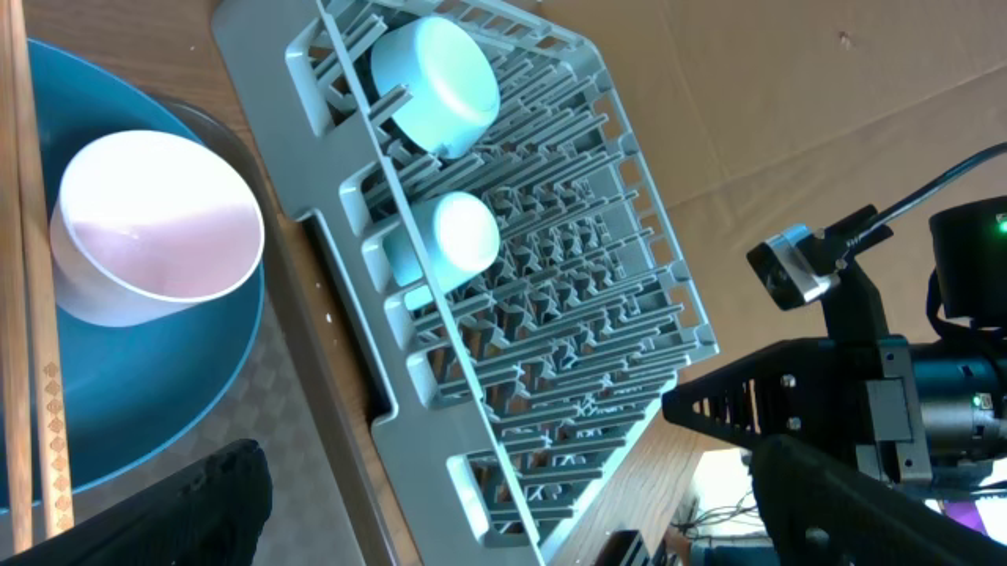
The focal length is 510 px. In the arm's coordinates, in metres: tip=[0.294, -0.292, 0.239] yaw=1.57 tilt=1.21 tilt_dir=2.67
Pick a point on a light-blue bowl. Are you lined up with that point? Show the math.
Light-blue bowl: pixel (148, 371)
Spot straight below the gripper: (83, 526)
Offset right in the image: about -0.002 m
Offset up in the image: about 0.069 m
Image right, in the arm's axes = (cos(yaw), sin(yaw)) = (cos(1.57), sin(1.57)) = (0.001, 1.000)
Image up, in the arm's axes = (-sin(yaw), cos(yaw)) = (-1.000, 0.001)
Move = offset right * image right + offset up * image up = -0.002 * (0.001, 1.000) + 0.069 * (-1.000, 0.001) = (-0.069, -0.002) m
Goal = tip + move = (0.294, -0.292) + (-0.069, -0.002) = (0.225, -0.294) m
Length of the move = sqrt((-0.069)^2 + (-0.002)^2) = 0.069 m
Lined up (within 0.02 m)? 0.069 >= 0.02, so no
